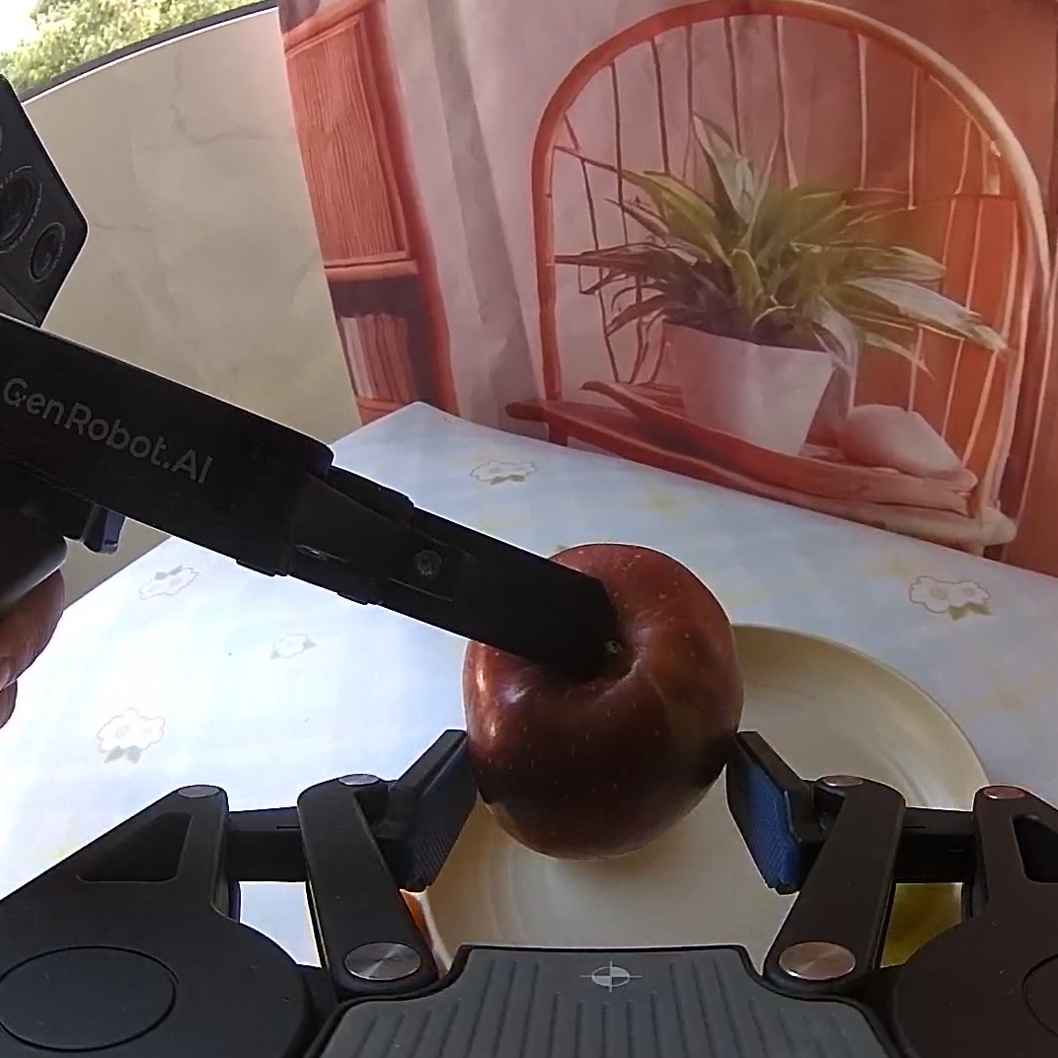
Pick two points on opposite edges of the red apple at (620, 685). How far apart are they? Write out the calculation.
Real size ~ 5.7 cm
Edge pixels: (494, 815), (710, 593)
Apparent size = sqrt((710 - 494)**2 + (815 - 593)**2) = 310 px
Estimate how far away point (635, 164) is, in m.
0.481
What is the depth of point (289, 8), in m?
0.553
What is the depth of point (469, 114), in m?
0.530
